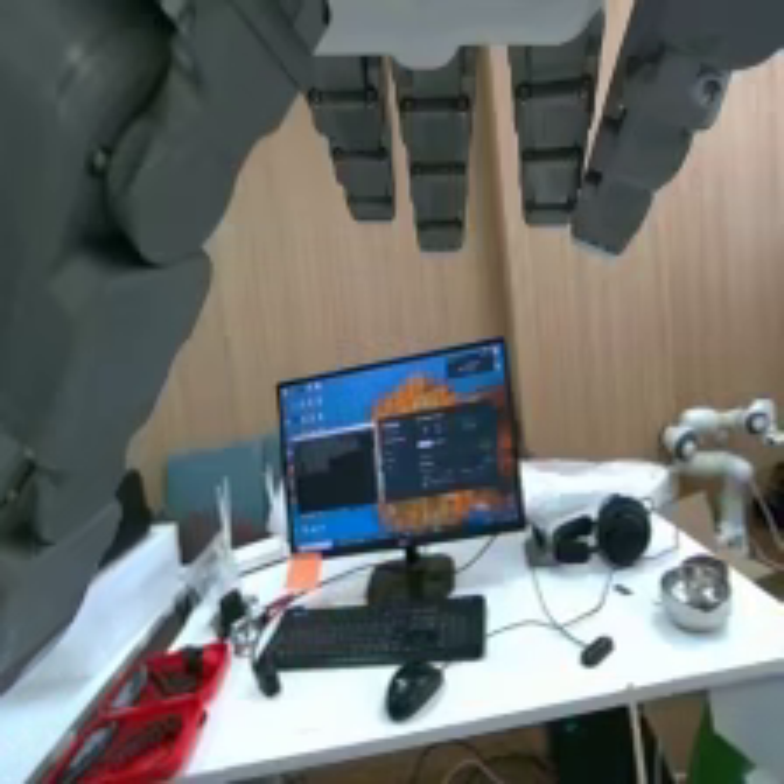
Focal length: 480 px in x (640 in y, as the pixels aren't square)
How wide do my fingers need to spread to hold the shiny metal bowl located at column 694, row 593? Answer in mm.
about 105 mm
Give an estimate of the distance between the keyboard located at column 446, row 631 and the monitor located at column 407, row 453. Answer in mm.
about 313 mm
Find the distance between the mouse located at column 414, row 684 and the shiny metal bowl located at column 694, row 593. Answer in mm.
about 494 mm
